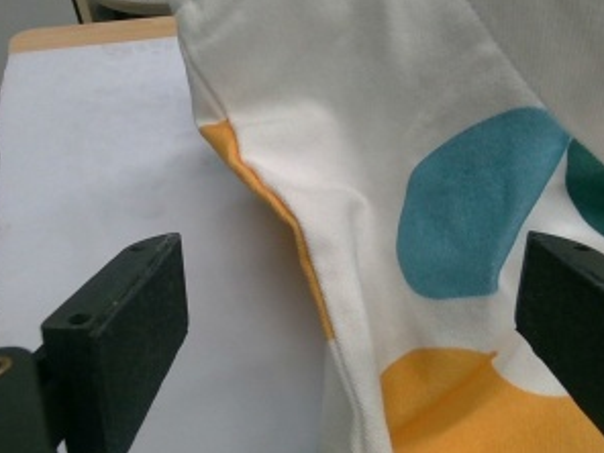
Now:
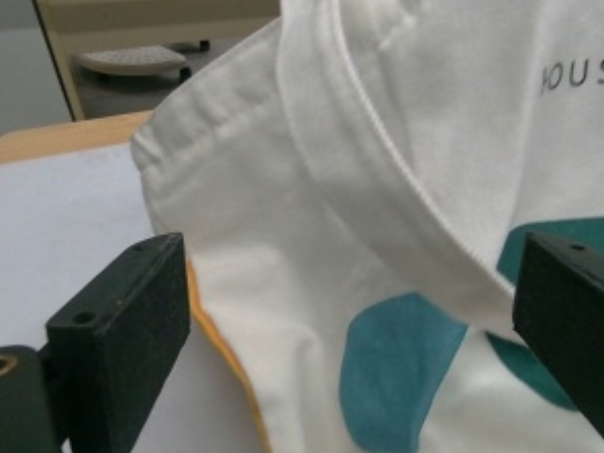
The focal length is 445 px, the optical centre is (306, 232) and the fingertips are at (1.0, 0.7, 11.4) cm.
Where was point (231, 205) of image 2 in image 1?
[278, 49]
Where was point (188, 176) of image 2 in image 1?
[232, 8]
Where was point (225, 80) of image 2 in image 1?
out of view
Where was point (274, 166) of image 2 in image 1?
[329, 0]
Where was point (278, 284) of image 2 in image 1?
[325, 144]
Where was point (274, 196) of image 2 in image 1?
[326, 40]
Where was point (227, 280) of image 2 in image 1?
[271, 136]
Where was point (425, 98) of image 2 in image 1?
out of view
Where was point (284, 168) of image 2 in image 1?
[340, 4]
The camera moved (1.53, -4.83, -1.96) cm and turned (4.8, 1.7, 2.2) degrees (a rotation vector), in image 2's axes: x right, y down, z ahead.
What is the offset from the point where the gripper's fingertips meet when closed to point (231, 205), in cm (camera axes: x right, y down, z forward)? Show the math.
In image 1: (278, 49)
Lens distortion: small
With the camera's turn undone = (278, 49) rotated by (-4.8, -1.7, -2.2) degrees = (260, 92)
Shift in y = 92 - 205 = -113 px
Pixels from centre = 92 - 232 = -140 px
Depth = (focal length * move down - pixels from centre * move ahead) / shift = (445 * (-4.83) - (-140) * (-1.96)) / (-113) = (-2149.35 - 274.4) / (-113) = -2423.75 / (-113) = 21.4 cm
Right of the camera = (x - centre x) * depth / focal length = (231 - 306) * 21.4 / 445 = -3.6 cm
Down from the camera = (y - centre y) * depth / focal length = (205 - 232) * 21.4 / 445 = -1.3 cm
Offset = (right, down, depth) - fingertips = (-3.6, -1.3, 21.4) - (1.0, 0.7, 11.4) = (-4.6, -2.0, 10.0) cm
Is that point where the fingertips would close? no
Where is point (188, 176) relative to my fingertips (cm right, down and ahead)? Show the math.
In image 1: (232, 8)
Lens distortion: small
With the camera's turn undone = (232, 8) rotated by (-4.8, -1.7, -2.2) degrees = (214, 55)
Shift in y = 55 - 176 = -121 px
Pixels from centre = 55 - 232 = -177 px
Depth = (focal length * move down - pixels from centre * move ahead) / shift = (445 * (-4.83) - (-177) * (-1.96)) / (-121) = (-2149.35 - 346.92) / (-121) = -2496.27 / (-121) = 20.6 cm
Right of the camera = (x - centre x) * depth / focal length = (188 - 306) * 20.6 / 445 = -5.5 cm
Down from the camera = (y - centre y) * depth / focal length = (176 - 232) * 20.6 / 445 = -2.6 cm
Offset = (right, down, depth) - fingertips = (-5.5, -2.6, 20.6) - (1.0, 0.7, 11.4) = (-6.5, -3.3, 9.2) cm
Is that point where the fingertips would close? no
